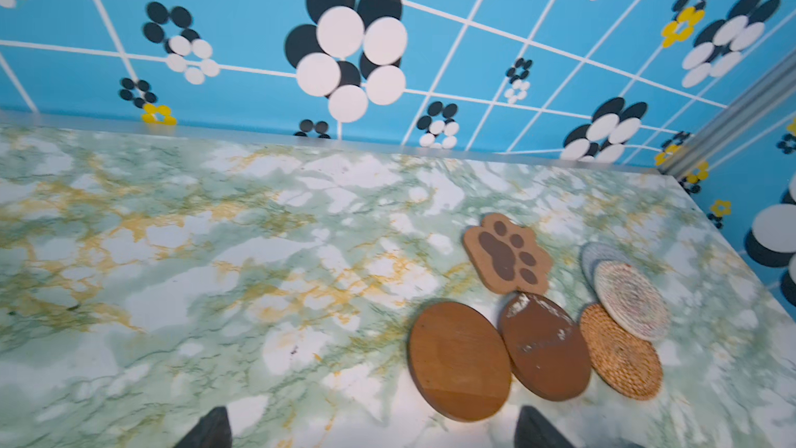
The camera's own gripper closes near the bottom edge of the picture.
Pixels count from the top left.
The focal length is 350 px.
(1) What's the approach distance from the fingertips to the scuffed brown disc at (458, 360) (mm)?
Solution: About 190 millimetres.
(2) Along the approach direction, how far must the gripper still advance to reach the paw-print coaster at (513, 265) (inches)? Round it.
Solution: About 12 inches.
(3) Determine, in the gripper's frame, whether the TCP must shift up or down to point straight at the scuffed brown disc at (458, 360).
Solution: Down.
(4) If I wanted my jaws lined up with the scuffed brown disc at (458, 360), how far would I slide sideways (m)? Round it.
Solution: Right 0.09 metres.
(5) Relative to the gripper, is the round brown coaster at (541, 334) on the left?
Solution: No.
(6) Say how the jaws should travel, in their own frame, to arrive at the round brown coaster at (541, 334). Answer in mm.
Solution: Right 195 millimetres, down 191 millimetres, forward 235 millimetres.
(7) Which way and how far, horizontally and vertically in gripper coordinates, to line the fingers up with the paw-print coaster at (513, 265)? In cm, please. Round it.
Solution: Right 19 centimetres, down 16 centimetres.
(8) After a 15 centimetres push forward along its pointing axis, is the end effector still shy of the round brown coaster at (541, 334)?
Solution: Yes.
